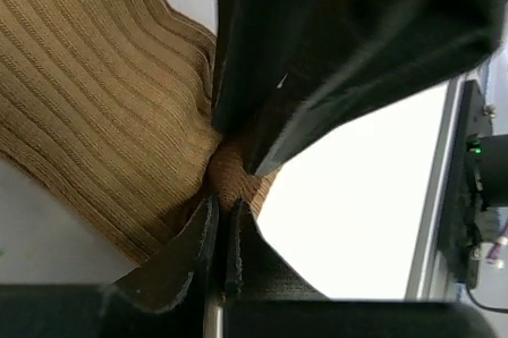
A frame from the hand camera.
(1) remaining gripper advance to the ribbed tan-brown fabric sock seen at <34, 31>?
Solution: 1.9cm
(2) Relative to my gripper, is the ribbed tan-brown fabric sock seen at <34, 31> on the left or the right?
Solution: left
